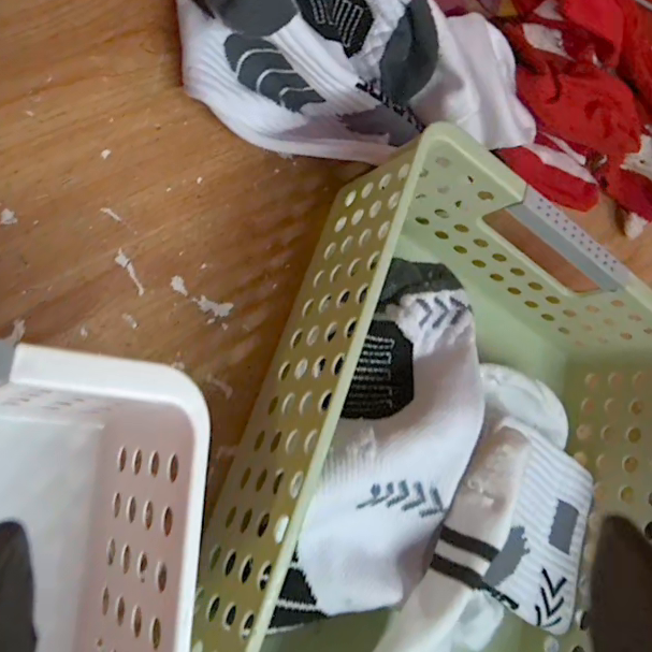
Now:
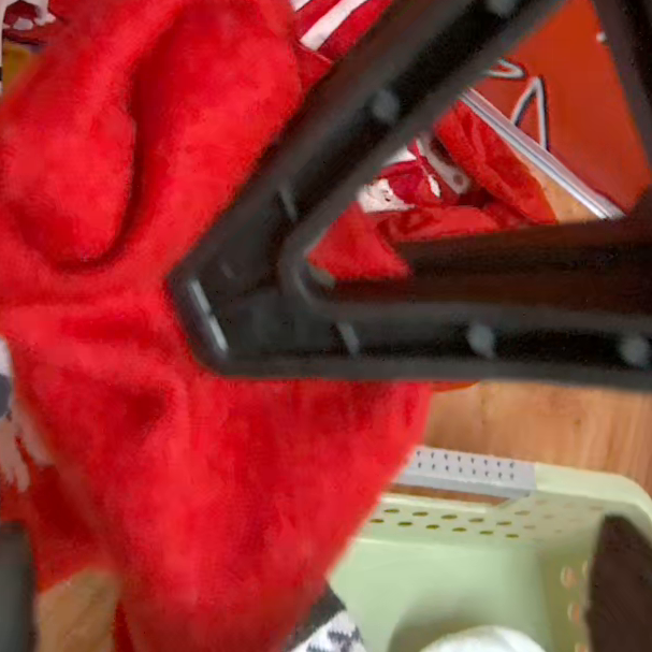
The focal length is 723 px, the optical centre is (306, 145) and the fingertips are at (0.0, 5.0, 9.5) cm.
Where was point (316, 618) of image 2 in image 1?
[443, 285]
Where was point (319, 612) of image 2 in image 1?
[446, 282]
